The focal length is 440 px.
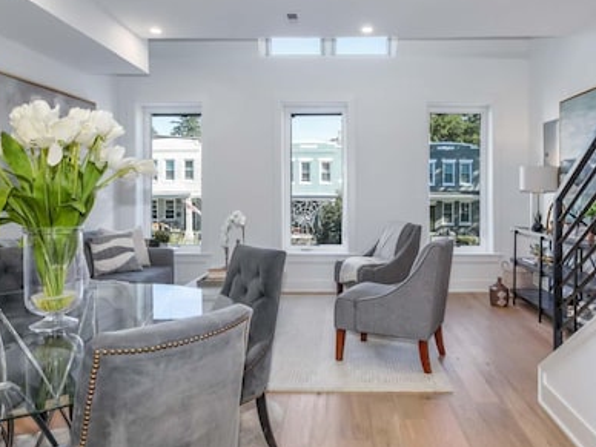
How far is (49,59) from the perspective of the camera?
4.16 m

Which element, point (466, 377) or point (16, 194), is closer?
point (16, 194)

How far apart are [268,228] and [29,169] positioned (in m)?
3.73

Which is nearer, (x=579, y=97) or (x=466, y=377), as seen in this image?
(x=466, y=377)

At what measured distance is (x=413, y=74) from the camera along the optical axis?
5031 mm

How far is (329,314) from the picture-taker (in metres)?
4.39

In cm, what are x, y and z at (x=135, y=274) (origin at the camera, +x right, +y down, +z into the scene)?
(-146, 46, 432)

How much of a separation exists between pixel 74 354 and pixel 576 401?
2.23 m

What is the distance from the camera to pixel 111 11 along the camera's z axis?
146 inches

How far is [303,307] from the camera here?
4.65 m

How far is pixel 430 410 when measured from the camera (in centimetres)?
246

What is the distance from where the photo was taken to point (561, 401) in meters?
2.21

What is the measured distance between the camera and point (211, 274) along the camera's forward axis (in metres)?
4.31

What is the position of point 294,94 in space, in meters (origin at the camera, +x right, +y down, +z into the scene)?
(-0.02, -1.54, 5.23)

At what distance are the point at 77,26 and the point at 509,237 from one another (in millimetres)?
4650

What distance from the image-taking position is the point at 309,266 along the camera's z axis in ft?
17.5

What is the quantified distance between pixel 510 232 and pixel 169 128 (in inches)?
169

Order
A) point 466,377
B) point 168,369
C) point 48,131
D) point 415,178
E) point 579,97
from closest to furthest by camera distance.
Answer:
1. point 168,369
2. point 48,131
3. point 466,377
4. point 579,97
5. point 415,178

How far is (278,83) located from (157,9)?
1853mm

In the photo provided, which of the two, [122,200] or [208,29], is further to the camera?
[122,200]

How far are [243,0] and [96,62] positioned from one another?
168cm

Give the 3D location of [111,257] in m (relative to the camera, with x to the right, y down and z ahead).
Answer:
(-1.68, 0.30, 4.32)

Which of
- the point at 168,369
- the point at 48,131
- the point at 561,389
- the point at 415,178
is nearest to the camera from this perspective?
the point at 168,369
